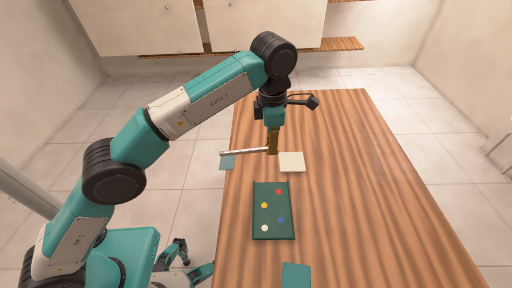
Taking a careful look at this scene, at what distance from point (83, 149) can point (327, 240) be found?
8.307 feet

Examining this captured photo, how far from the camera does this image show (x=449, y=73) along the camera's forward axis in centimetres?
250.8

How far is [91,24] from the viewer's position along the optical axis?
2355 millimetres

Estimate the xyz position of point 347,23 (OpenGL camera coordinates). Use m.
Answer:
(1.152, 1.517, -2.754)

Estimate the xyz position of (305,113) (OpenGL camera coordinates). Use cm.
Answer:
(28.6, 17.6, -126.5)

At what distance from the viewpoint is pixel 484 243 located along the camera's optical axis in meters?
1.460

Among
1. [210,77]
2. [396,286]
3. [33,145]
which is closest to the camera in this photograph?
[210,77]

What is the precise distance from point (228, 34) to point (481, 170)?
2.704 metres

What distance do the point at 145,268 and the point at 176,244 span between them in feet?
1.955

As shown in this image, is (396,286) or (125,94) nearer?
(396,286)

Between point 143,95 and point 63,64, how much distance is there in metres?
0.898

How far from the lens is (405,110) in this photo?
246.1 cm

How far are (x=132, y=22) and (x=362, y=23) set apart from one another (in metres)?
2.701

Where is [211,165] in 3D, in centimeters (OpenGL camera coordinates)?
(-41.3, -20.0, -203.1)

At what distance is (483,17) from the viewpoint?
2109mm

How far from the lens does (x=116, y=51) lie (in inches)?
100.87

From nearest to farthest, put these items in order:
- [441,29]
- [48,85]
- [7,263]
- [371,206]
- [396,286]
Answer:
[396,286] < [371,206] < [7,263] < [48,85] < [441,29]

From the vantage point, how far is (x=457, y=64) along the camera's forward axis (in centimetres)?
240.2

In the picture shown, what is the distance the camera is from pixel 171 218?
1.683 meters

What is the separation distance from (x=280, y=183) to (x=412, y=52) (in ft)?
10.673

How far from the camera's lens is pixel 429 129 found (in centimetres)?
223.3

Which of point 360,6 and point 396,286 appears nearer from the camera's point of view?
point 396,286

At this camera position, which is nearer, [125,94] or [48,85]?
[48,85]
